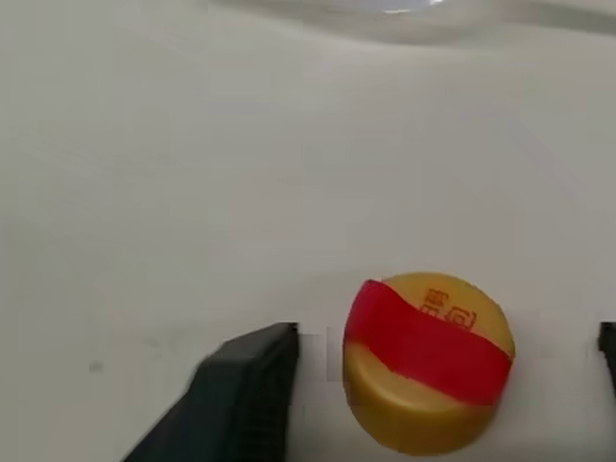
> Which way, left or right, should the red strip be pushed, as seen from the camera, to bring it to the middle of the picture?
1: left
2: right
1
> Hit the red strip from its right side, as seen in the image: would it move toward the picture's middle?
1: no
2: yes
2
